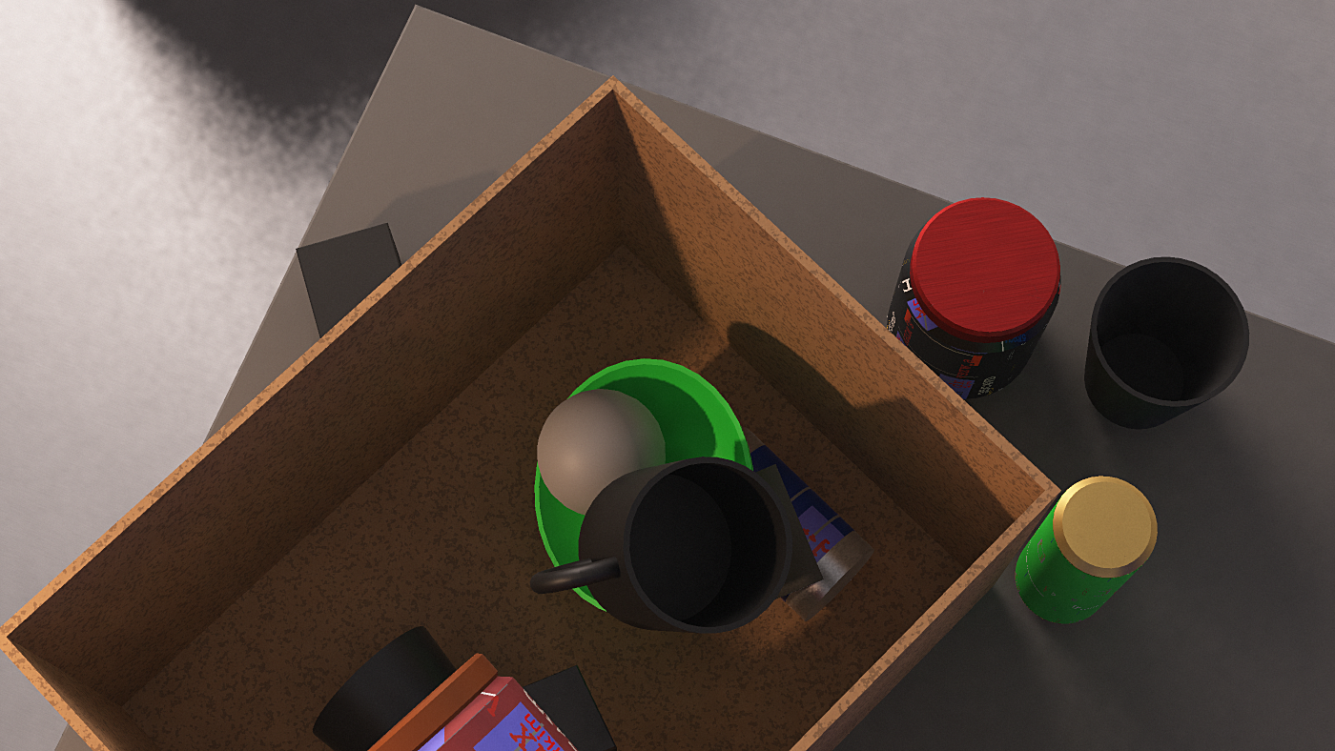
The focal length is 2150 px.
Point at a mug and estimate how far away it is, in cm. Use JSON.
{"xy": [681, 548], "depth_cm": 109.5}
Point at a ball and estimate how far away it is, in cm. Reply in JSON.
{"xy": [596, 445], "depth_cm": 111.6}
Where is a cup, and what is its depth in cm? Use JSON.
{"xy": [1162, 341], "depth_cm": 125.1}
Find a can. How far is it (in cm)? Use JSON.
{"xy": [1086, 549], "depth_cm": 108.3}
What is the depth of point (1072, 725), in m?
1.190
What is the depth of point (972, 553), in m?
1.179
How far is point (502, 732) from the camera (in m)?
0.984
